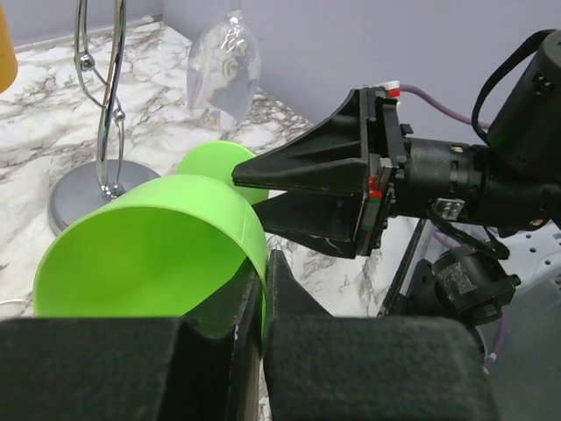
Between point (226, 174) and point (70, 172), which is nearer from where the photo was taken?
point (226, 174)

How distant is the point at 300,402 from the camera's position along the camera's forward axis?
0.029 meters

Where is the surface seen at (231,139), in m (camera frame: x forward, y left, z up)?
(0.603, 0.091, 0.133)

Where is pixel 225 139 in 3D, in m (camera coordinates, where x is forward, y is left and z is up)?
(0.598, 0.100, 0.130)

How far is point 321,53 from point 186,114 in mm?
288

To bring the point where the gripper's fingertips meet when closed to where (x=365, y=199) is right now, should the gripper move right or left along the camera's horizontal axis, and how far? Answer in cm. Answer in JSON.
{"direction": "right", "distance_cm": 5.5}

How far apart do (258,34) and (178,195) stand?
693 mm

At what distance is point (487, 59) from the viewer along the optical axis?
1.768ft

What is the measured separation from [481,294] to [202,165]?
0.332m

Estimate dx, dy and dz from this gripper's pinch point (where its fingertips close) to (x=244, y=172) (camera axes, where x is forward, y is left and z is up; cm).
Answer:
(5.7, 1.7, 4.4)

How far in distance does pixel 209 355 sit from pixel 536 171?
220 millimetres

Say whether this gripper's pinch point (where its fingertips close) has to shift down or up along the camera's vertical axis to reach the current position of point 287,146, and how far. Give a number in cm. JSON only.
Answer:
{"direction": "up", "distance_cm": 6.3}

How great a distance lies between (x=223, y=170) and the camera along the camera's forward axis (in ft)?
0.843

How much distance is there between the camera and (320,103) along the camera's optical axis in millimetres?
724

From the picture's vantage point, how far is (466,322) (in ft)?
1.315

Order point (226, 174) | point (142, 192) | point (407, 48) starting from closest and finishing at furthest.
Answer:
1. point (142, 192)
2. point (226, 174)
3. point (407, 48)

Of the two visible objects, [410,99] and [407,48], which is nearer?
[407,48]

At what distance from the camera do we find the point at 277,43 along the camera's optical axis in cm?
69.9

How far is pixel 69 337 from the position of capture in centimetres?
3.2

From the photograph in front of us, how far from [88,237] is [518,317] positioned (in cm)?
65.3

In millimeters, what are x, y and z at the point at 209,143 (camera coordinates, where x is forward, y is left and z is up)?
(259, 55, 54)

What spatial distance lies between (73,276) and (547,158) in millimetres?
239

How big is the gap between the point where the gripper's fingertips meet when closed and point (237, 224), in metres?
0.032

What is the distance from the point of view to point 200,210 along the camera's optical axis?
112 mm

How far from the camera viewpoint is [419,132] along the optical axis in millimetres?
659

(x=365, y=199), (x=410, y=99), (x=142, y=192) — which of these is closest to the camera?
(x=142, y=192)

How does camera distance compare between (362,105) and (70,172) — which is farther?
(70,172)
